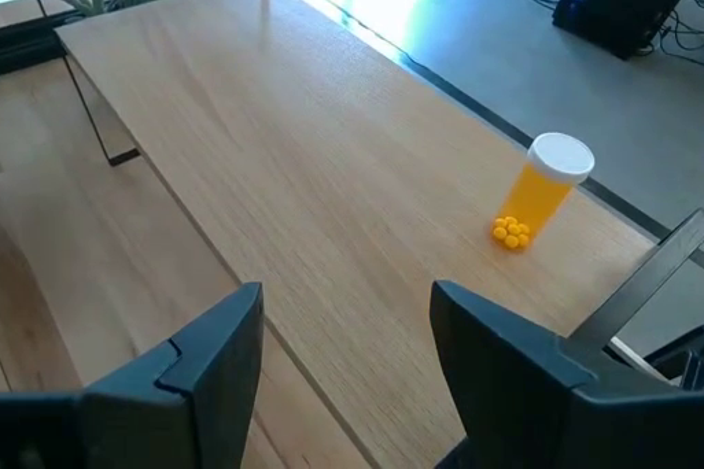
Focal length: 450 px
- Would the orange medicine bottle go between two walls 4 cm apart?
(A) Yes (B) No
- A
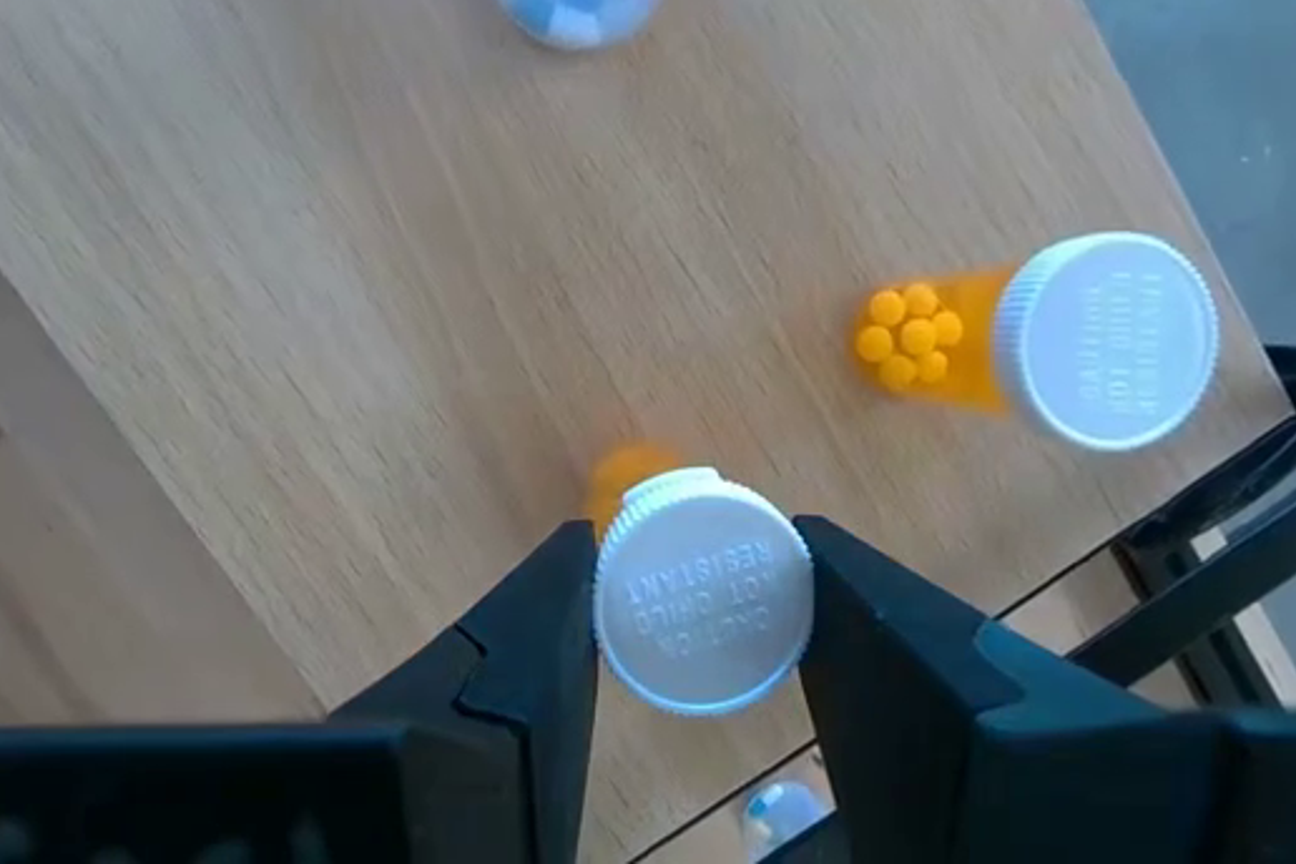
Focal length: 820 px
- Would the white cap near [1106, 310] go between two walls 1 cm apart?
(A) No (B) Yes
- A
